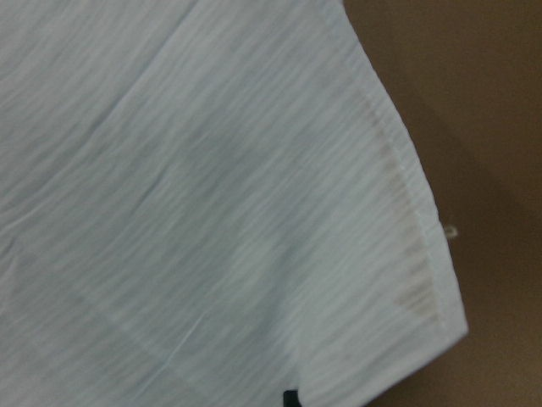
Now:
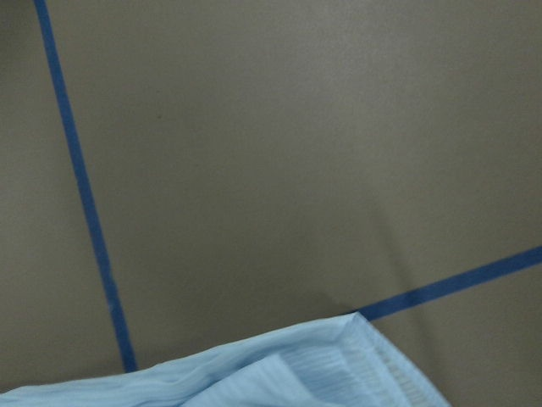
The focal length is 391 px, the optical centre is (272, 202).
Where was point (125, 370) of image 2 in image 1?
out of view
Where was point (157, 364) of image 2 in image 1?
out of view
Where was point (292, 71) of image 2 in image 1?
out of view
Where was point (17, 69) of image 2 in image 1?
out of view
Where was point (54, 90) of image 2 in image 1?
out of view
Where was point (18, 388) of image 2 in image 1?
out of view
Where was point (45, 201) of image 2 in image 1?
out of view
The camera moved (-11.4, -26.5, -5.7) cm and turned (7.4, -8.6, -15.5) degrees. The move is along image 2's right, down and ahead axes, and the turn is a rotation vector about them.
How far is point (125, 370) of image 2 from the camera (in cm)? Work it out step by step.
In image 1: out of view, so can't triangulate
Depth: about 27.0 cm
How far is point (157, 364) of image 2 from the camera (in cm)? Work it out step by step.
In image 1: out of view, so can't triangulate
Depth: about 26.6 cm
